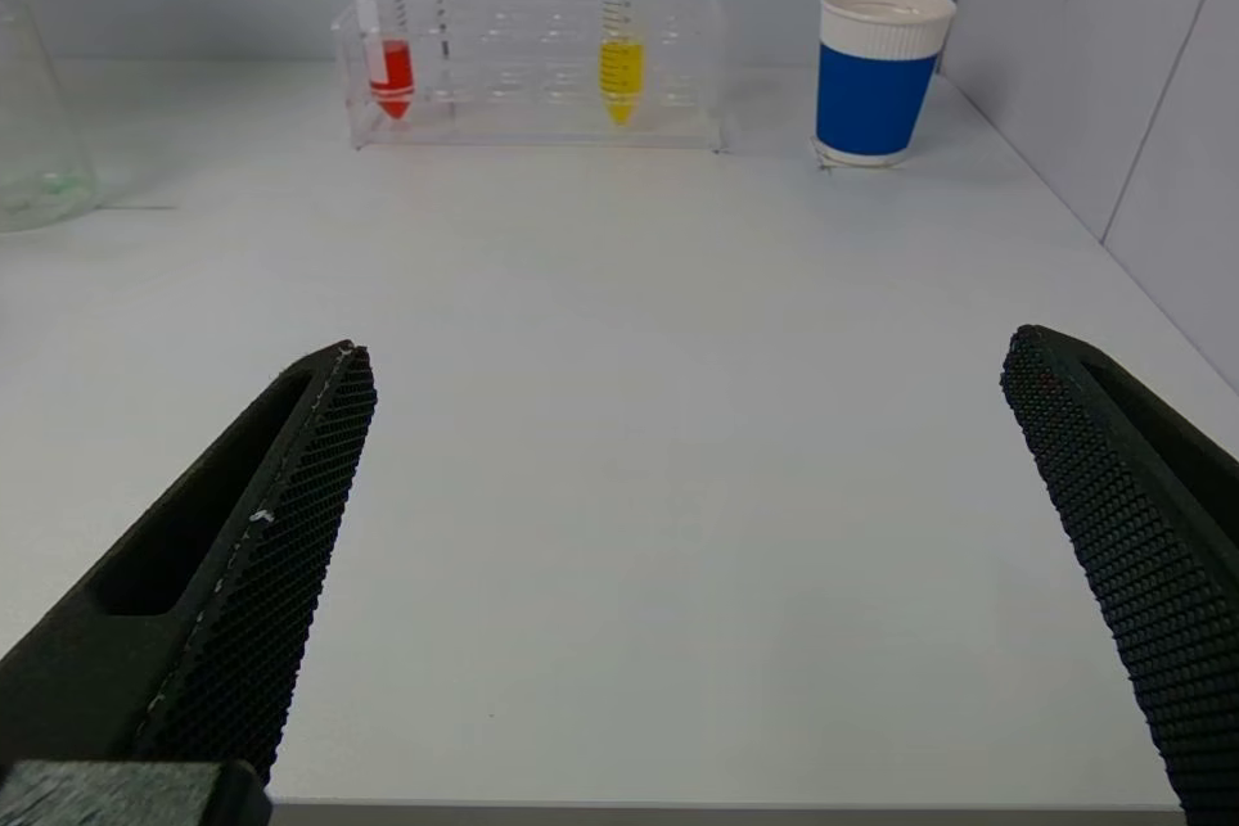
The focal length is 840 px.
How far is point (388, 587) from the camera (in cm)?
26.7
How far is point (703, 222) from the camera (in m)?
0.462
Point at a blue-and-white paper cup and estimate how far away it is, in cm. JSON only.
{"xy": [883, 28], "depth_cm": 46.1}
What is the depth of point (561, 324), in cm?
38.3
